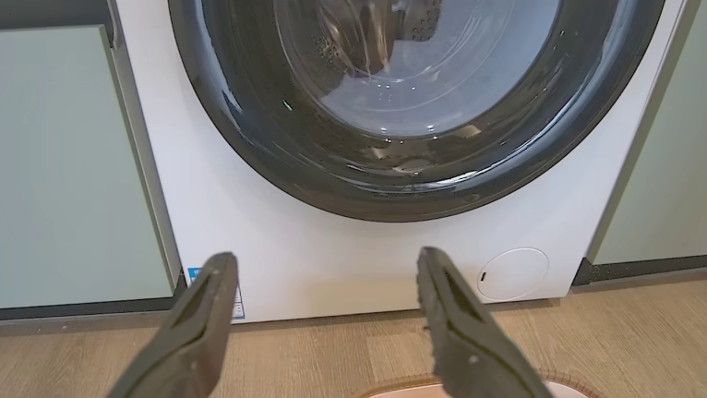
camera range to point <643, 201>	68.6 centimeters
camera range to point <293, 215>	58.8 centimeters
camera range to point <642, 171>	65.3 centimeters
